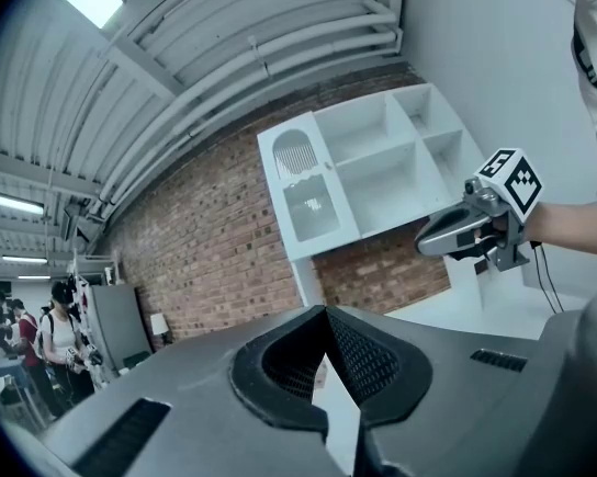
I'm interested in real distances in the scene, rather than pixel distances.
The direct distance between the spot at pixel (173, 259) and the spot at pixel (368, 250) works out to 156.8 cm.
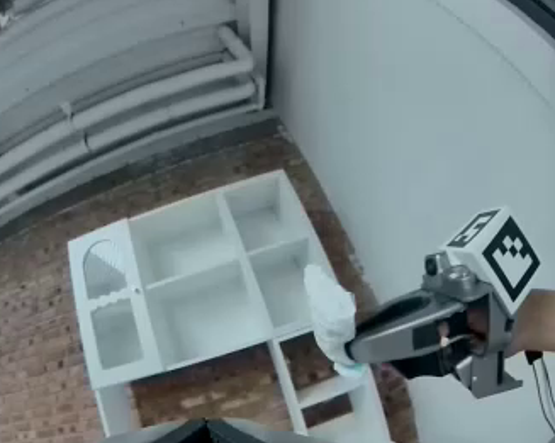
The direct distance between the spot at pixel (179, 143) and the spot at pixel (9, 157) works out to 101.4 cm.
